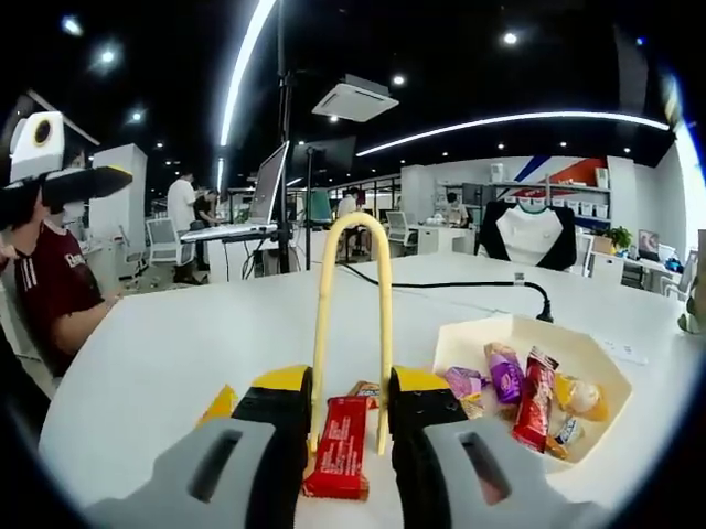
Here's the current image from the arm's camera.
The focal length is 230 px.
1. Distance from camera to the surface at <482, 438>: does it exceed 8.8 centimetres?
no
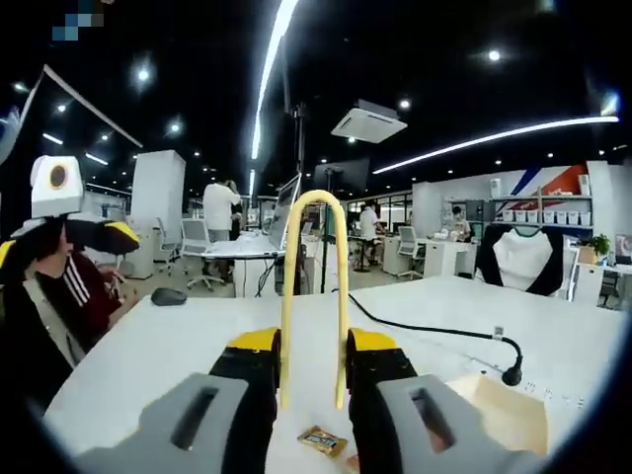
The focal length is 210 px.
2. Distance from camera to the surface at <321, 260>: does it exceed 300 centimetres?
no
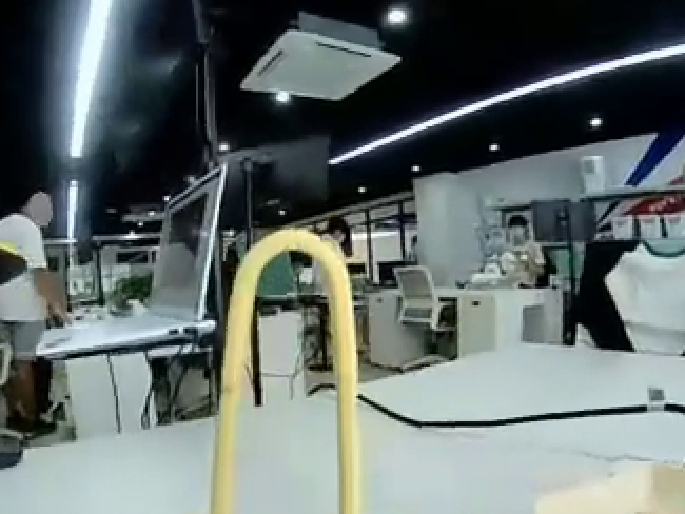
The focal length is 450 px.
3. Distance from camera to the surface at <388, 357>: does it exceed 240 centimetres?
yes
